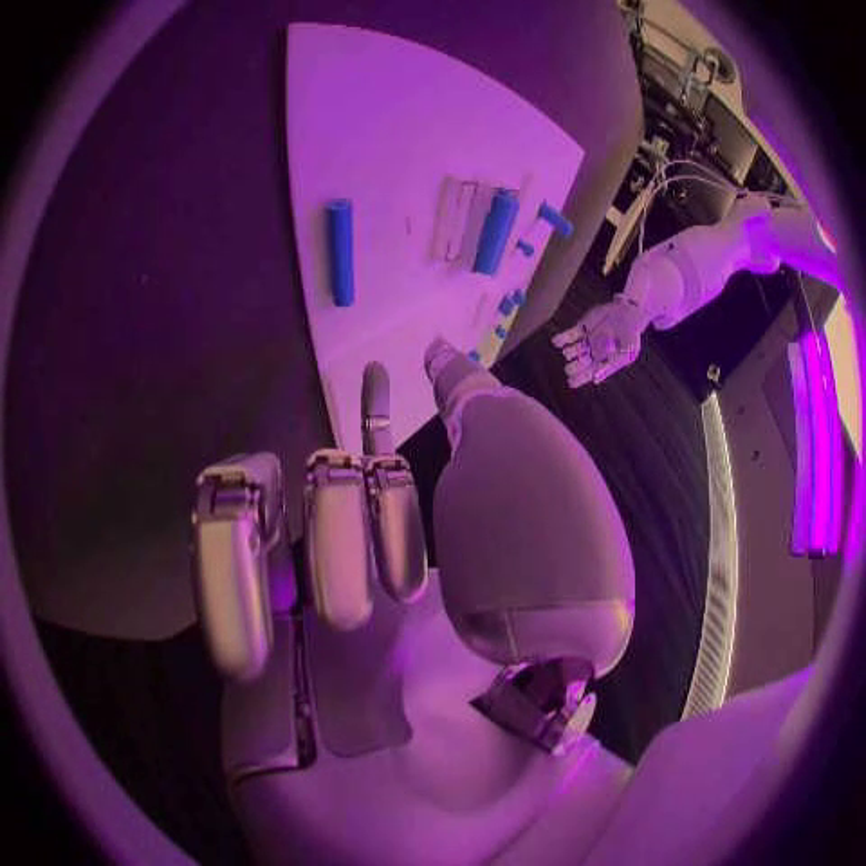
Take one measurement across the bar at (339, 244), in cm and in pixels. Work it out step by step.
Physical size ≈ 5.1 cm
Opposite edges: (338, 199), (342, 305)
Apparent size = √((342 − 338)² + (305 − 199)²) = 106 px
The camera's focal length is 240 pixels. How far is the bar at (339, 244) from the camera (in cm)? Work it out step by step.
Distance from the camera = focal length × physical size / apparent size = 240 × 5.1 / 106 = 11.5 cm
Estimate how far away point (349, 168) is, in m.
0.10
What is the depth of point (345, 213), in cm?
9.8
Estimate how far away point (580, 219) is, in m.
0.37
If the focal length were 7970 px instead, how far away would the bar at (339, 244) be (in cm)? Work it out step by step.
Distance from the camera = focal length × physical size / apparent size = 7970 × 5.1 / 106 = 383.5 cm
